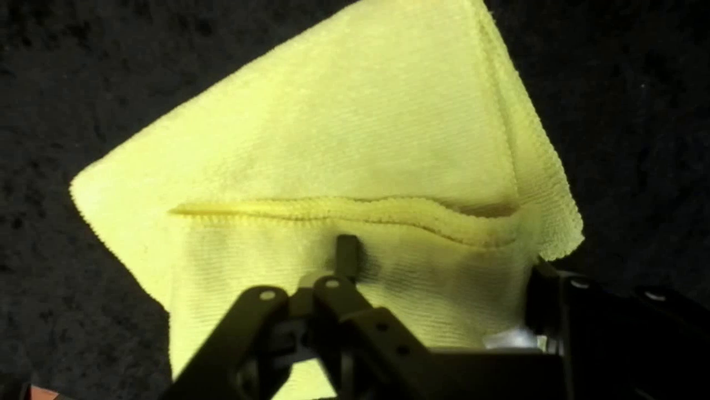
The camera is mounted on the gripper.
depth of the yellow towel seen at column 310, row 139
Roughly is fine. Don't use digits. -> One hundred forty-four millimetres.
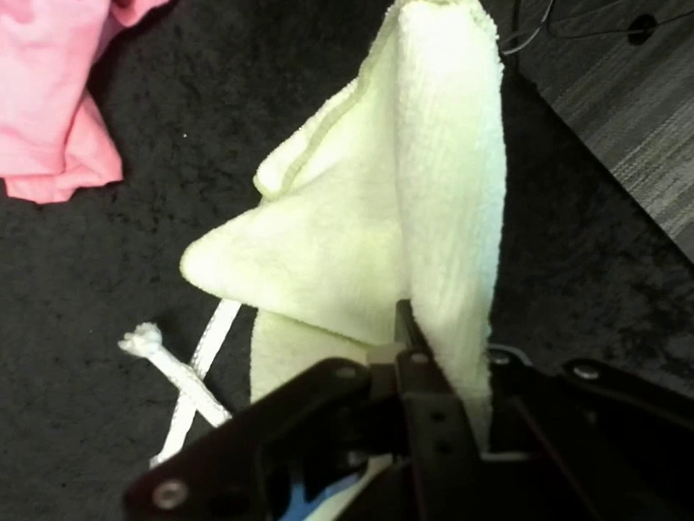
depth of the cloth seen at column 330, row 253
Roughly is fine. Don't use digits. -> One hundred eighty-two millimetres.
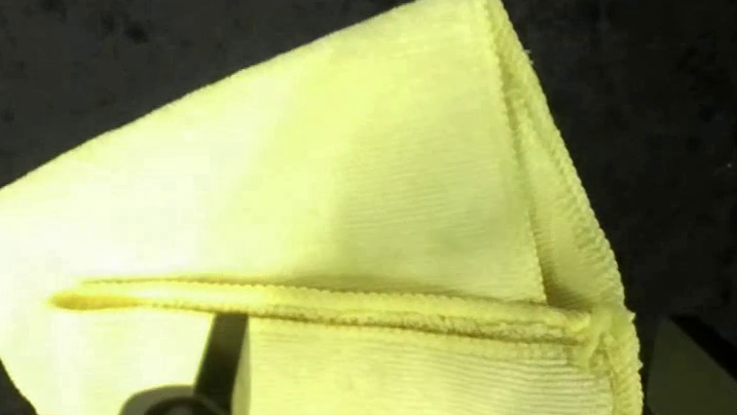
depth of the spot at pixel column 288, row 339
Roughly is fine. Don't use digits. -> Two hundred three millimetres.
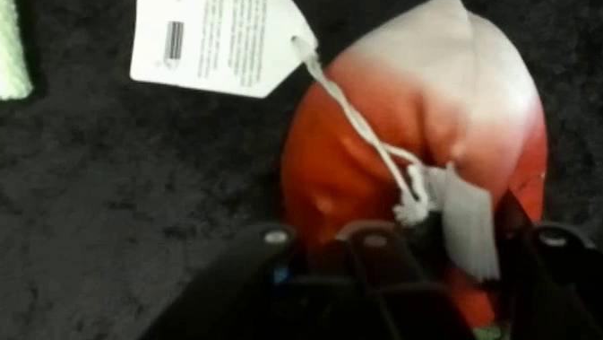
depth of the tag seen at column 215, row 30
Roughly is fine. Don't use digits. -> One hundred seventy-seven millimetres.
